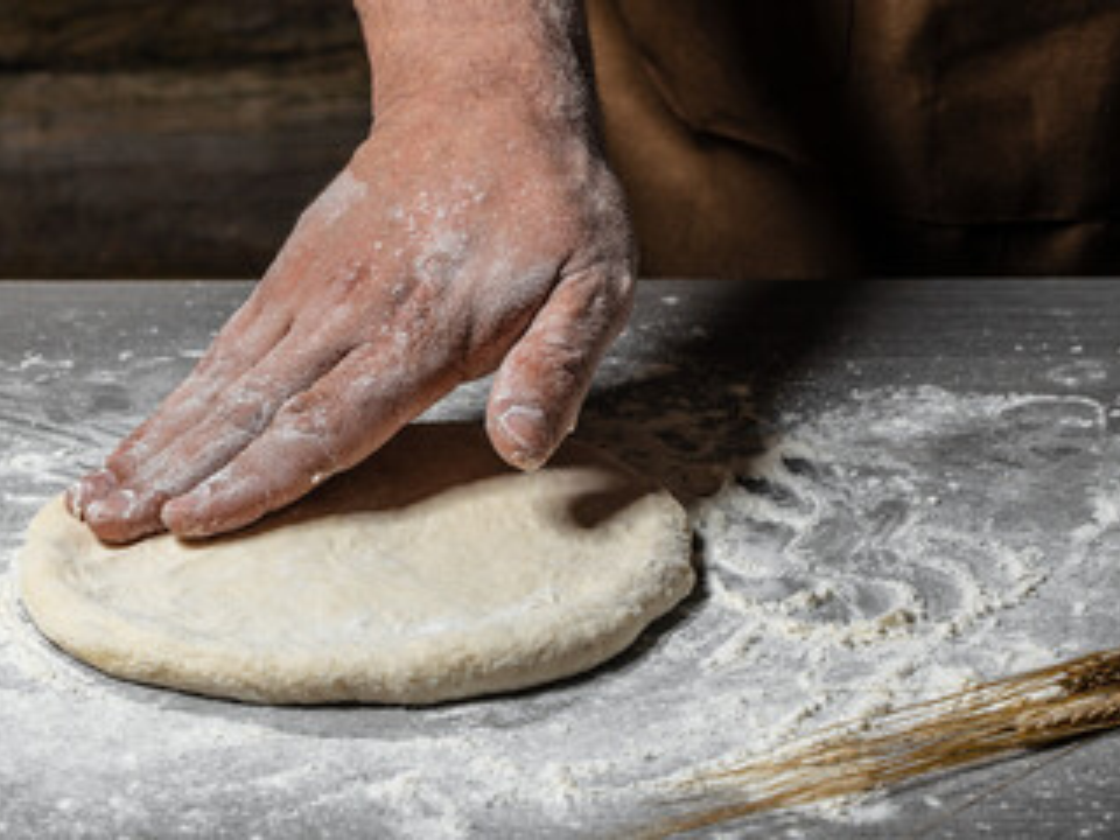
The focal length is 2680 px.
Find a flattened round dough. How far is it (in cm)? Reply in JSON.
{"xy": [379, 579], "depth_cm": 89.6}
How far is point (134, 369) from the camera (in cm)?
115.2
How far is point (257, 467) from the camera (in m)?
0.928
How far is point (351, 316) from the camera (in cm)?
97.8
